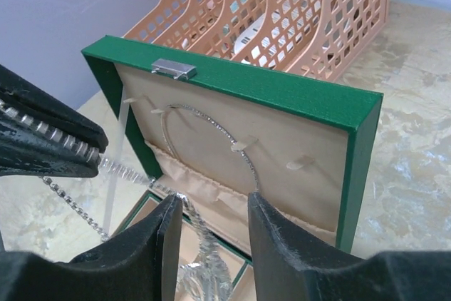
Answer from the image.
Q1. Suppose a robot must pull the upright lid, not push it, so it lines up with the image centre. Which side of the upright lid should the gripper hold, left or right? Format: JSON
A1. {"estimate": "left"}

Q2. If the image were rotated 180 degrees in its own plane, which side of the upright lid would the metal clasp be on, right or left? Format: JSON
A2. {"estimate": "right"}

